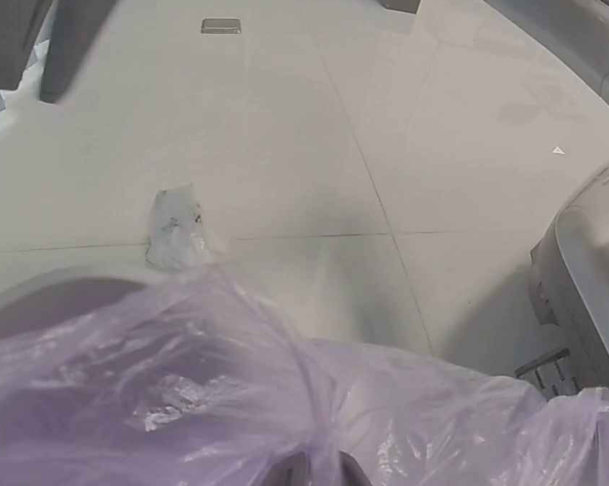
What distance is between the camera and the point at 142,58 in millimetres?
844

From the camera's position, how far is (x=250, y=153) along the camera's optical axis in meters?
0.674

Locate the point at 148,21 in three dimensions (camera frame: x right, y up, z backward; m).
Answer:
(-0.469, 0.674, -0.987)

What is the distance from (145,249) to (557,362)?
0.568m

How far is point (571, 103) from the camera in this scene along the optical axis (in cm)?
113.5

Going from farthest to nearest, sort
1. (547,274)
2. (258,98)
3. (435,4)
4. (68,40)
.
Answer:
(435,4) > (258,98) > (547,274) > (68,40)

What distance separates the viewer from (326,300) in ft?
1.692

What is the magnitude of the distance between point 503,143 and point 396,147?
32.3 cm

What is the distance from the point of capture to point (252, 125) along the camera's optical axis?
0.722 m

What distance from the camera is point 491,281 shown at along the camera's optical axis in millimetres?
571

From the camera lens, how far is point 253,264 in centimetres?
53.8

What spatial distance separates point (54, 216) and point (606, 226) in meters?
0.784

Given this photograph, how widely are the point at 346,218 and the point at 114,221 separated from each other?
1.232 ft

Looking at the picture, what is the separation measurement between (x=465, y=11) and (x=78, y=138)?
5.878 feet

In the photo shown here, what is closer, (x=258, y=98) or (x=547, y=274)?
(x=547, y=274)

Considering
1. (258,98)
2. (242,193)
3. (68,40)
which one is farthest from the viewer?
(258,98)

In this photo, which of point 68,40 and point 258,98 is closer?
point 68,40

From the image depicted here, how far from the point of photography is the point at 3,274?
0.474 metres

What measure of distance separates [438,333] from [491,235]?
248 millimetres

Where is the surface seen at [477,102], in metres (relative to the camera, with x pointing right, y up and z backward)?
(0.483, 0.398, -0.956)

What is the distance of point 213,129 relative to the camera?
2.307ft

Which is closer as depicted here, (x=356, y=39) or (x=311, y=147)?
(x=311, y=147)

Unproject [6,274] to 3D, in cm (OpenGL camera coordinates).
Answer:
(-45.7, -4.3, -47.5)
